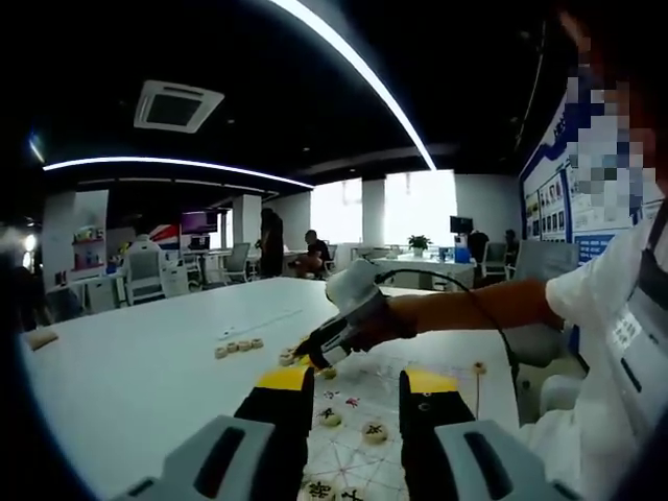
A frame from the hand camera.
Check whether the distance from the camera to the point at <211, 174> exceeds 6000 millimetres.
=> No.
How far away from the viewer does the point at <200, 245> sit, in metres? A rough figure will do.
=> 2.71 metres.
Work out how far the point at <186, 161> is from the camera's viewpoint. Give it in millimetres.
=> 2752 millimetres.
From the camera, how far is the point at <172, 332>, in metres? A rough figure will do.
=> 0.42 metres.
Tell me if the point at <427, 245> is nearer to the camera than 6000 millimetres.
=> Yes.
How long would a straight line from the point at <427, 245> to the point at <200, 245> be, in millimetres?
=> 3415 millimetres.
